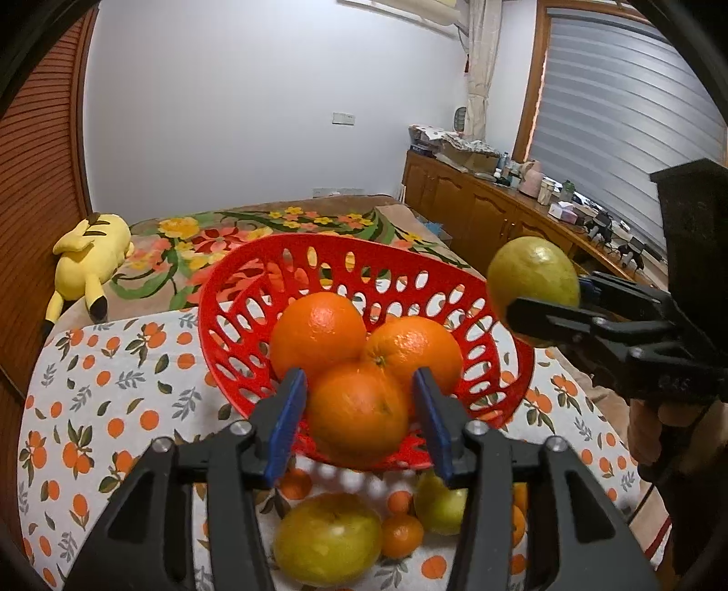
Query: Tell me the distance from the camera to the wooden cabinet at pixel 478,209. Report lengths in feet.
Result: 5.1 ft
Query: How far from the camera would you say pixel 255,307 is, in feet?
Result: 1.1 ft
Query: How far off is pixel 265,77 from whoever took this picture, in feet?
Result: 4.3 ft
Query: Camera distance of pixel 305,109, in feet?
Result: 5.2 ft
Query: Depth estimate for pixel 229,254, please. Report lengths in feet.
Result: 0.7 ft
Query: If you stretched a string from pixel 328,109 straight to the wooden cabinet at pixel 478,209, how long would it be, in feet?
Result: 4.1 ft
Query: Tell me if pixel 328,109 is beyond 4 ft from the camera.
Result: yes
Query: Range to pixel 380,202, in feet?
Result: 4.8 ft
